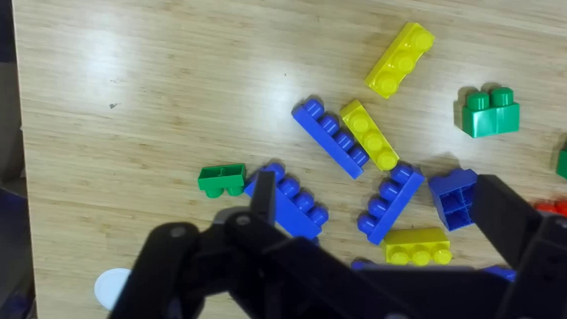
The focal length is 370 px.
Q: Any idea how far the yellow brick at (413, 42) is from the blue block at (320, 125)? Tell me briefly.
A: Roughly 15.9 cm.
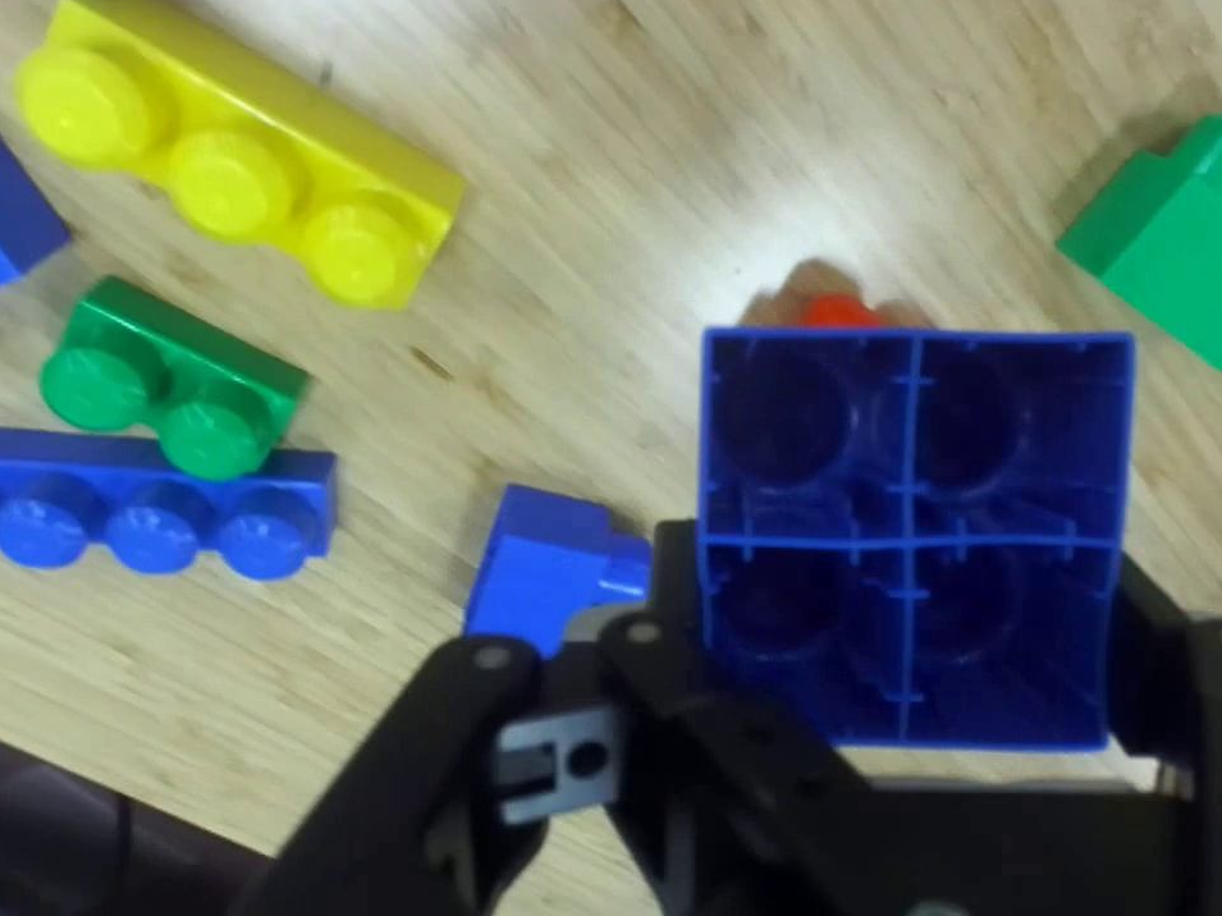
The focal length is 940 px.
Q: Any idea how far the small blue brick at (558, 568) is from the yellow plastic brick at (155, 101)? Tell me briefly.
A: Roughly 17.7 cm.
